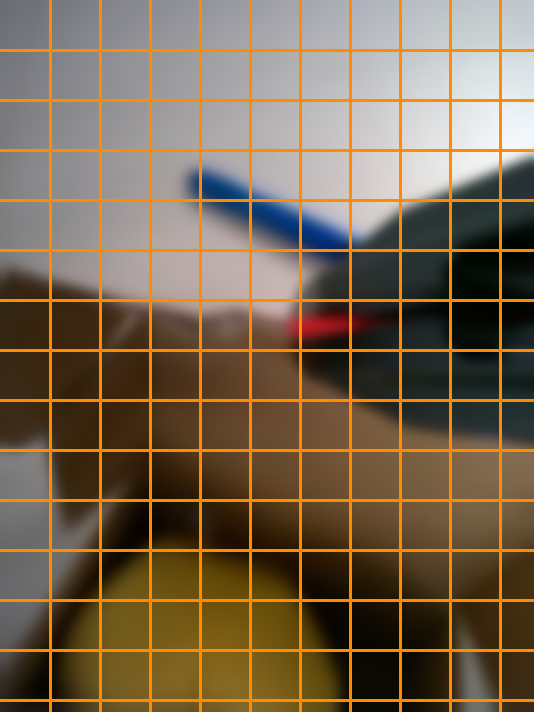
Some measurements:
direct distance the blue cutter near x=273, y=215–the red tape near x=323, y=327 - 15.9 centimetres
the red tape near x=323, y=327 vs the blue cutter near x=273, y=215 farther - the blue cutter
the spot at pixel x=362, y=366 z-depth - 6.6 centimetres
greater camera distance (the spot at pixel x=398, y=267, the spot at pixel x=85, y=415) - the spot at pixel x=85, y=415
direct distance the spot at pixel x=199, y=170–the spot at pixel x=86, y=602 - 19.8 centimetres
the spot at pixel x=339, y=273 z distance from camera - 7.1 centimetres
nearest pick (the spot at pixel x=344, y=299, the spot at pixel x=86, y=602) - the spot at pixel x=344, y=299
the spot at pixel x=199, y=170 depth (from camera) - 22.7 centimetres
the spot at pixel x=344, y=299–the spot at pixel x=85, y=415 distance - 10.5 centimetres
